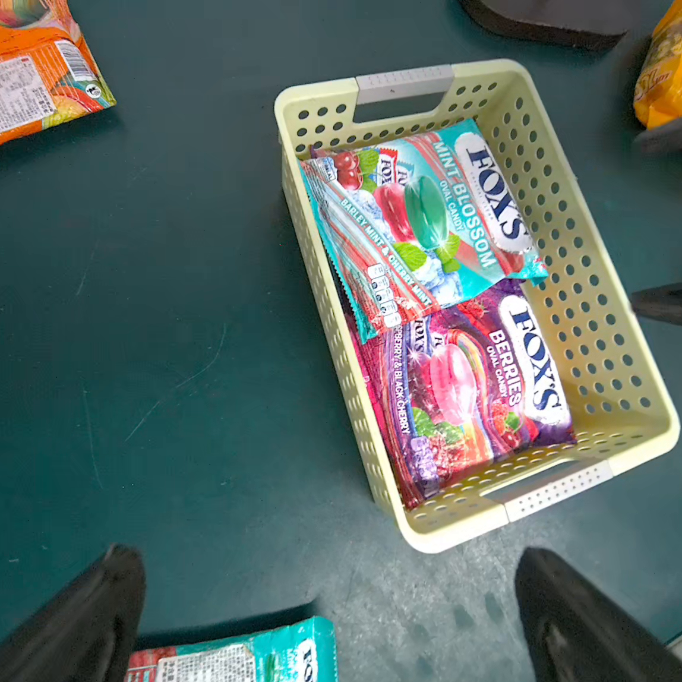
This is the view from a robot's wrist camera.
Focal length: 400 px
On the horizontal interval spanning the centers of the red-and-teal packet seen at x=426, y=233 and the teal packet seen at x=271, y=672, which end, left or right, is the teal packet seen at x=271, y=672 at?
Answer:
left
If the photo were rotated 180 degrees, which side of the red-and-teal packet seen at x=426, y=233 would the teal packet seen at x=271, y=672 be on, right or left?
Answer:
right
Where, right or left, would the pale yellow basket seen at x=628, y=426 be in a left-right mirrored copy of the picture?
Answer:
left
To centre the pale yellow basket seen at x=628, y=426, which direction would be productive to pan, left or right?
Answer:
right
